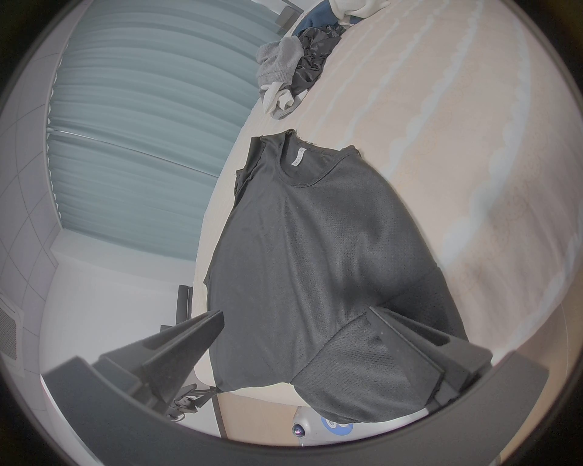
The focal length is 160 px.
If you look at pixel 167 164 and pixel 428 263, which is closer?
pixel 428 263

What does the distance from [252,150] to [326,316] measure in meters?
0.404

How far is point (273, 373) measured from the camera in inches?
6.35

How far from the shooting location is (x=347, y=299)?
0.113 m

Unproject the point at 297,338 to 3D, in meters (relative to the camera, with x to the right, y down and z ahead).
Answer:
(0.006, 0.111, 0.147)

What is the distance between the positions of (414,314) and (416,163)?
10.7cm

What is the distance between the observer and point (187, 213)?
1.782 meters

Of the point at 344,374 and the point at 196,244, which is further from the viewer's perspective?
the point at 196,244

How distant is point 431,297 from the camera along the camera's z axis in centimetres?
6.8

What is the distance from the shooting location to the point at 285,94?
0.918 ft

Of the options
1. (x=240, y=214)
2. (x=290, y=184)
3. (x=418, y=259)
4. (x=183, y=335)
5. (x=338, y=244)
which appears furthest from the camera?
(x=240, y=214)

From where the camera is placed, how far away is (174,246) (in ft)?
6.880

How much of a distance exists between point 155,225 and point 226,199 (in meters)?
1.885

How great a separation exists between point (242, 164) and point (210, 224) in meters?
0.484

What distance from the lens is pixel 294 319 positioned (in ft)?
0.515

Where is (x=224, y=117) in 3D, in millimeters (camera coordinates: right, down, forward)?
(-612, -1060, 1183)

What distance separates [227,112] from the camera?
1152 millimetres

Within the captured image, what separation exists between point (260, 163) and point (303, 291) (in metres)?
0.316

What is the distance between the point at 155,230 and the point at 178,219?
1.433 feet

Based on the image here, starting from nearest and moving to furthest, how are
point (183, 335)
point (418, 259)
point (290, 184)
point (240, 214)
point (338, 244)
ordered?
point (183, 335) → point (418, 259) → point (338, 244) → point (290, 184) → point (240, 214)

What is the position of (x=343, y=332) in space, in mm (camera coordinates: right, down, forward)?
(40, 77, 106)

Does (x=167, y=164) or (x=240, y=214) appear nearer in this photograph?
(x=240, y=214)

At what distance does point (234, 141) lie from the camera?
4.501ft
